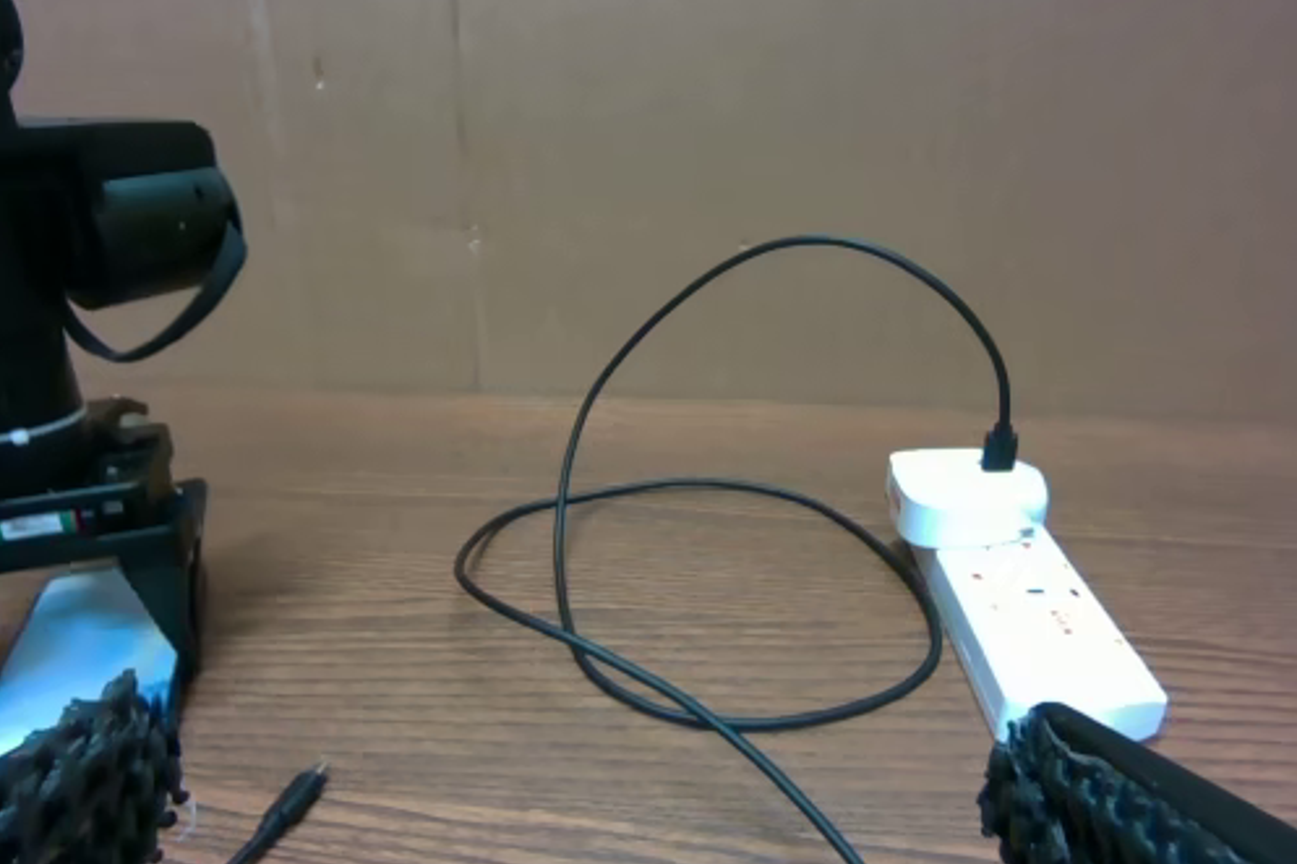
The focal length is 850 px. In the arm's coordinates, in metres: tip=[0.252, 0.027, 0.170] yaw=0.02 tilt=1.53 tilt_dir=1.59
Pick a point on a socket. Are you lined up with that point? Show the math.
Socket: pixel (1032, 606)
Where the gripper would land, going straight down: below the picture
Offset right in the picture ≈ 0.177 m
Offset up in the picture ≈ 0.220 m
Picture right, in the arm's axes = (cos(yaw), sin(yaw)) = (cos(0.02), sin(0.02)) = (1.000, 0.020)
Picture up, in the arm's axes = (-sin(yaw), cos(yaw)) = (-0.020, 1.000)
Move = offset right × picture right + offset up × picture up = 0.177 × (1.000, 0.020) + 0.220 × (-0.020, 1.000) = (0.173, 0.224) m
Goal = tip + move = (0.252, 0.027) + (0.173, 0.224) = (0.425, 0.251) m
Distance to move = √(0.173² + 0.224²) = 0.283 m
Lined up (within 0.02 m)? 0.283 ≥ 0.02, so no
